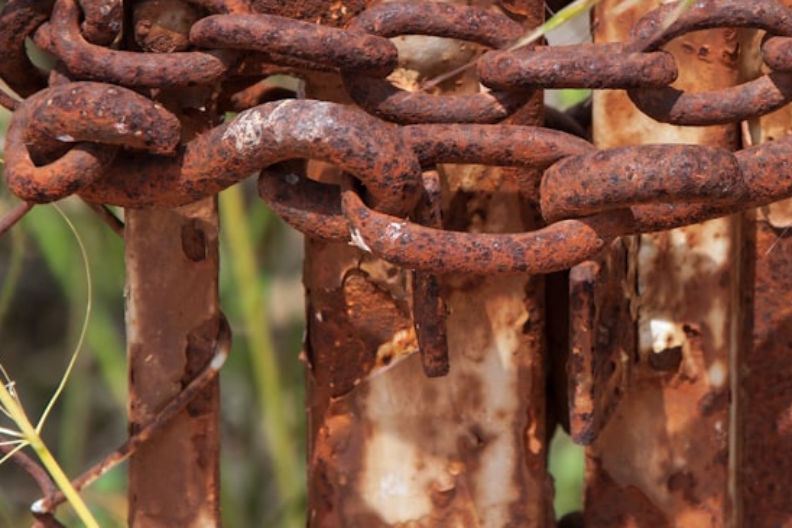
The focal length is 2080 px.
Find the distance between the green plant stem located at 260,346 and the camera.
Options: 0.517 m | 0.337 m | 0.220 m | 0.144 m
0.517 m
